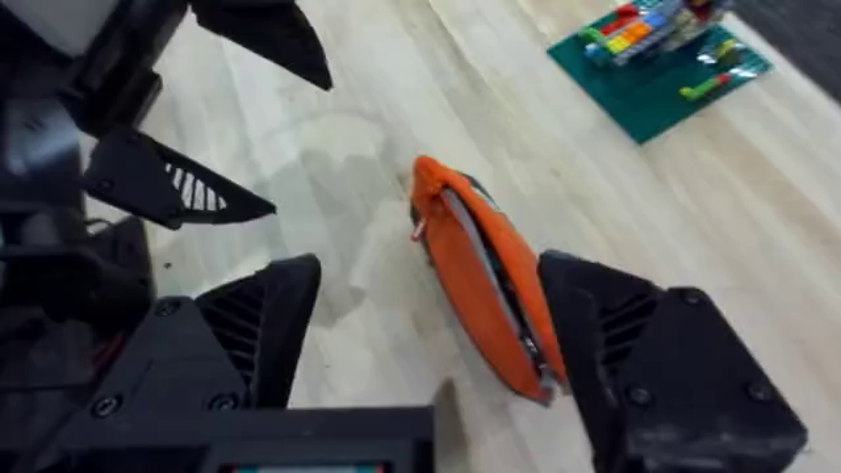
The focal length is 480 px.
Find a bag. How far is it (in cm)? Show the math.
Location: (480, 275)
Edge pixels: (425, 156), (553, 390)
Span in the image = √((553 - 425)² + (390 - 156)²) = 267 px
Physical span ≈ 22.0 cm
Distance = focal length × physical span / span in the image = 480 × 22.0 / 267 = 39.6 cm
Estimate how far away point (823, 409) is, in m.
0.362
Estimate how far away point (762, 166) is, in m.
0.446
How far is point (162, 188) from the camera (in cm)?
27.4
